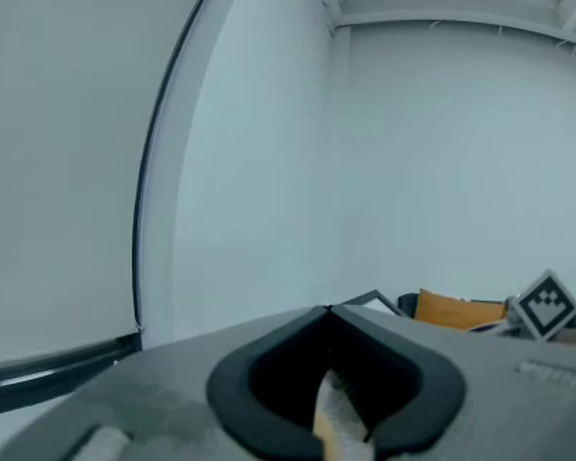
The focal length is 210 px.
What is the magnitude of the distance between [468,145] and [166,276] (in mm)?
1593

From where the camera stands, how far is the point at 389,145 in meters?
1.138

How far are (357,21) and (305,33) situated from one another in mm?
593

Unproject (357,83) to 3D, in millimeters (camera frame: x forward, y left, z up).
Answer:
(1175, -457, 999)

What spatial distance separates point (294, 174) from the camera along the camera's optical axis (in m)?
1.090

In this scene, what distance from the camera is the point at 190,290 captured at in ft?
2.162

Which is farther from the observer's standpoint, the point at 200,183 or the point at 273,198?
the point at 273,198

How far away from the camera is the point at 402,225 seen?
1.156m

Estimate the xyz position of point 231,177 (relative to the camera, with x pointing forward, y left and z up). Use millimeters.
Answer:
(721, 201, 179)

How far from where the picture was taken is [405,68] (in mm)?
1017

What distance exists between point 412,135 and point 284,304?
1.275 m

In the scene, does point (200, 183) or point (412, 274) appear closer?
point (200, 183)

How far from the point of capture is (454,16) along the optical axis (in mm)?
694

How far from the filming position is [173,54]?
21.91 inches

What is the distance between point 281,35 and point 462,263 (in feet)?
5.168

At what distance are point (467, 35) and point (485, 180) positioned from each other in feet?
3.572

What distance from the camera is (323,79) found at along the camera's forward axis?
1186mm

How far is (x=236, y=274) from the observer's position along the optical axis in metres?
0.840

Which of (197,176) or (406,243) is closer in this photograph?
(197,176)

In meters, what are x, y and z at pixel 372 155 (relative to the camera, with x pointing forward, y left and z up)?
(1.191, -0.527, 0.463)

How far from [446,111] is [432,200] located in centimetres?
58.1
